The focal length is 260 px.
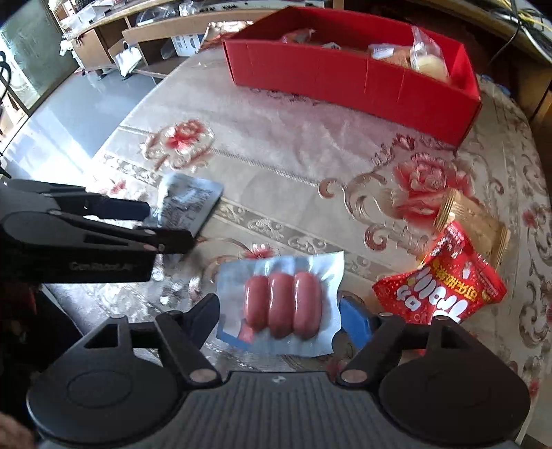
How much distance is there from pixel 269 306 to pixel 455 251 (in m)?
0.14

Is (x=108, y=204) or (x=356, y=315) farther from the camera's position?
(x=108, y=204)

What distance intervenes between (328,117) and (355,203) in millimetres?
108

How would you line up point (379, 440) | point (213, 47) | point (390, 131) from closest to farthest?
point (379, 440), point (390, 131), point (213, 47)

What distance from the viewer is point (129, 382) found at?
0.05 m

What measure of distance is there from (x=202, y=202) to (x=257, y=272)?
0.293 feet

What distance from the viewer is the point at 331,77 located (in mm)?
221

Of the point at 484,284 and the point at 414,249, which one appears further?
the point at 414,249

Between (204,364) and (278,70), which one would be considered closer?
(204,364)

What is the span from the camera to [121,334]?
0.07m

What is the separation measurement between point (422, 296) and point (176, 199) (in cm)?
21.3

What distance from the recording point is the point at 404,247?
0.18 m

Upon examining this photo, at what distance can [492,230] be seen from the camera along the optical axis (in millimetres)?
165

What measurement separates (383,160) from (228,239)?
155mm

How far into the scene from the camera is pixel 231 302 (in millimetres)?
152

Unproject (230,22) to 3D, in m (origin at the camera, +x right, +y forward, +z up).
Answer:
(-0.096, 0.374, 0.438)

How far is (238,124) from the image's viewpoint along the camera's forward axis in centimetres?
25.2

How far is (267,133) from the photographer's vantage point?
9.51 inches

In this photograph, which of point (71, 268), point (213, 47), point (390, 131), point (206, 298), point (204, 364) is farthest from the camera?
point (213, 47)

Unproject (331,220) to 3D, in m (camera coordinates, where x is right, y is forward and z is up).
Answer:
(0.041, 0.197, 0.015)

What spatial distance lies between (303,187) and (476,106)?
0.19 meters

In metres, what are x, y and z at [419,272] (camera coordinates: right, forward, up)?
(0.094, 0.153, -0.022)

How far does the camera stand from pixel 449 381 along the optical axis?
46mm
